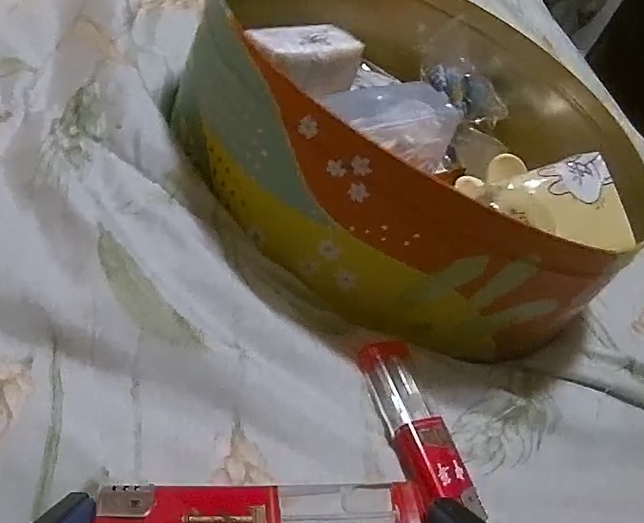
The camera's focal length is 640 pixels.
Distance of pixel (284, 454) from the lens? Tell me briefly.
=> Roughly 213mm.
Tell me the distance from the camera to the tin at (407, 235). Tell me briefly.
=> Looks like 243mm.
